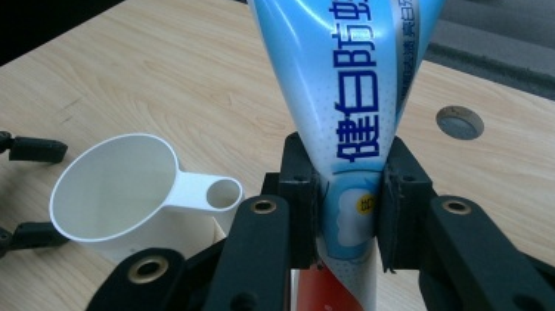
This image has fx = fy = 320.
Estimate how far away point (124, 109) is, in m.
0.371
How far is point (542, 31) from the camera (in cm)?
148.0
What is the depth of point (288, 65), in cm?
7.7
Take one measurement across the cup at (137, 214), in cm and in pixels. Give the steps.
True span: about 7.4 cm
Edge pixels: (113, 261), (172, 151)
Apparent span = sqrt((172 - 113)^2 + (261 - 151)^2) = 125 px
